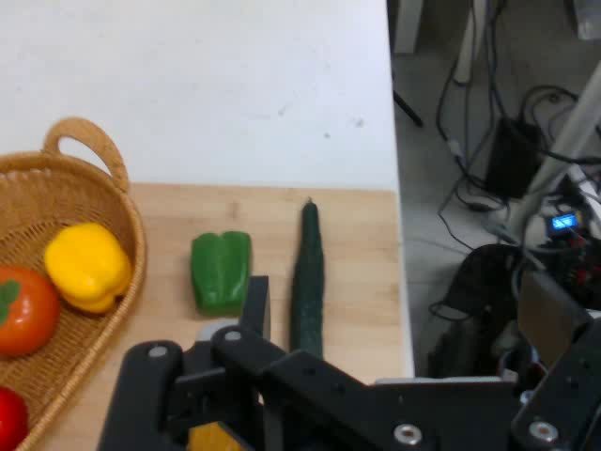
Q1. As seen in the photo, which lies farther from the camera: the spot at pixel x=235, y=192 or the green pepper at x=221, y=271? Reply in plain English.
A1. It would be the spot at pixel x=235, y=192.

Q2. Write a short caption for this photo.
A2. A robot gripper reaches over a table with a basket of colourful produce and some green vegetables.

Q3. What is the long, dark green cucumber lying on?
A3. a light wooden board

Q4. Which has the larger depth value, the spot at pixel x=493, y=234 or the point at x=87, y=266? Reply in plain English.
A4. The spot at pixel x=493, y=234.

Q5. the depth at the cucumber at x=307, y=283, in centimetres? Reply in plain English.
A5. 58.0 cm from the camera.

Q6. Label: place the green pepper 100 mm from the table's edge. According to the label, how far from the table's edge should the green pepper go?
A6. 100 mm

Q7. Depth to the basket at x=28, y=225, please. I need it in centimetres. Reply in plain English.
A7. It's about 63.0 cm away.

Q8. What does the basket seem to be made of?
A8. woven wicker

